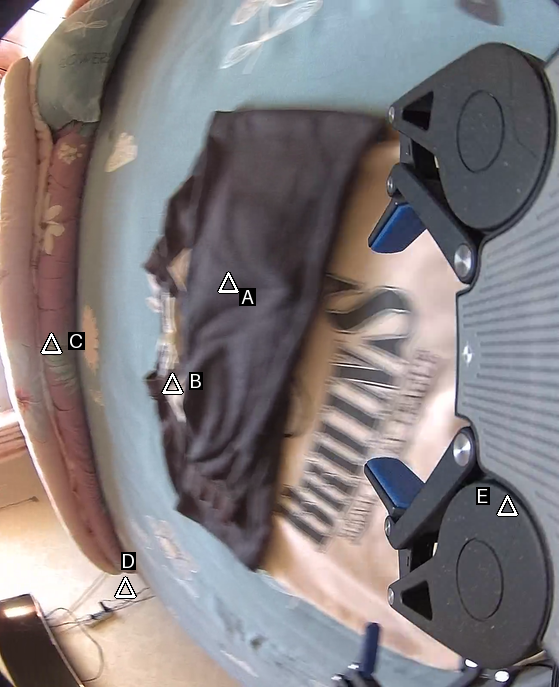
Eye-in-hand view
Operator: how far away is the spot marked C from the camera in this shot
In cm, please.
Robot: 63.6cm, roughly.
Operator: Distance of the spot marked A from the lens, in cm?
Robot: I'd estimate 25.3cm.
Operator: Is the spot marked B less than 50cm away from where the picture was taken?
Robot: yes
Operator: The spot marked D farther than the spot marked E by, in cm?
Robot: The spot marked D is farther by 125.9cm.
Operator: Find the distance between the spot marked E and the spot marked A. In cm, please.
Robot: Best guess: 24.5cm.
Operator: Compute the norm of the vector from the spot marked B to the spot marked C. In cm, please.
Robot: The distance is about 54.3cm.
